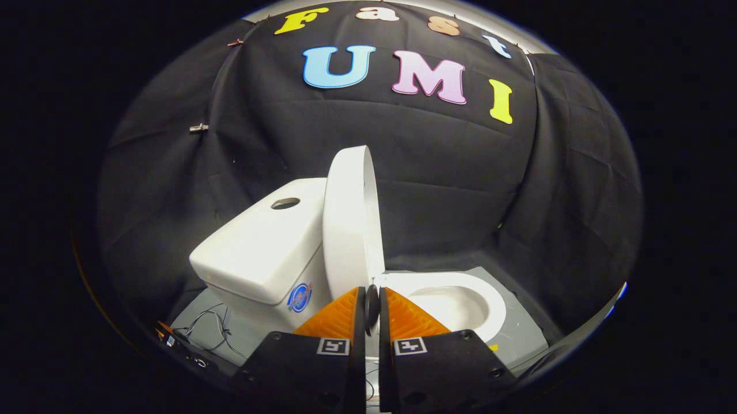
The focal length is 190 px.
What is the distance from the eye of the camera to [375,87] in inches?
24.37

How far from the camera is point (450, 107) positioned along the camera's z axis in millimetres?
660

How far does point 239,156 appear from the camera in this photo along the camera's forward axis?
0.730 meters

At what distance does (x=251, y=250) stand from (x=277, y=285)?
49 mm

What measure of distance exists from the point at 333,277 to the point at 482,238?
1162 millimetres

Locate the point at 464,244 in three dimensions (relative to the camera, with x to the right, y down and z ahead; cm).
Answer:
(56.0, 20.5, 104.7)

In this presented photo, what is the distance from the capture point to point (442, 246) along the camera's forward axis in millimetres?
1039

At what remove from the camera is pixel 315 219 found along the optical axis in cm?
22.0

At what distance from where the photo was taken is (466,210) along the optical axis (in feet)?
3.026

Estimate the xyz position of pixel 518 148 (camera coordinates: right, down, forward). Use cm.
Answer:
(79.0, -41.4, 73.7)

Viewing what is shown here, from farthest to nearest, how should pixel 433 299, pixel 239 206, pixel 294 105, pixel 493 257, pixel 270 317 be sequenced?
pixel 493 257 > pixel 239 206 > pixel 294 105 > pixel 433 299 > pixel 270 317

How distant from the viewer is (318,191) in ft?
1.015

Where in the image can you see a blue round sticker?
(300, 296)

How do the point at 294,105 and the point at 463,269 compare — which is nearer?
the point at 294,105

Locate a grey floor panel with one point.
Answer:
(518,330)

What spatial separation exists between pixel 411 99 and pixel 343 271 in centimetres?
81.8

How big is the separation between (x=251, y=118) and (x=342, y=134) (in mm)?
477

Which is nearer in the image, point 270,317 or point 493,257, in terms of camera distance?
point 270,317

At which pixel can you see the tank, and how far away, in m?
[262,241], 0.166 m

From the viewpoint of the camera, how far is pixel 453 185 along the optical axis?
0.845 meters
